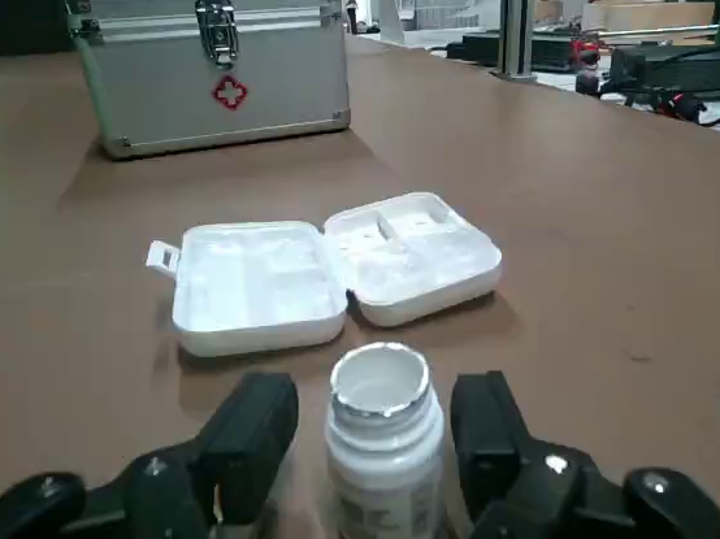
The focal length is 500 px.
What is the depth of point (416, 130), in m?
0.557
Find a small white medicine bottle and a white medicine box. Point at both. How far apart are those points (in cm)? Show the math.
Small white medicine bottle: at (382, 440), depth ≈ 12.4 cm
White medicine box: at (329, 266), depth ≈ 26.4 cm
Gap across the image ≈ 4.8 cm
Depth gap = 26.4 - 12.4 = 14.0 cm
Total distance = sqrt(gap across the image^2 + depth gap^2) = sqrt(4.8^2 + 14.0^2) = 14.8 cm
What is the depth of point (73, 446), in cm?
18.1
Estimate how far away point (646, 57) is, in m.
0.654
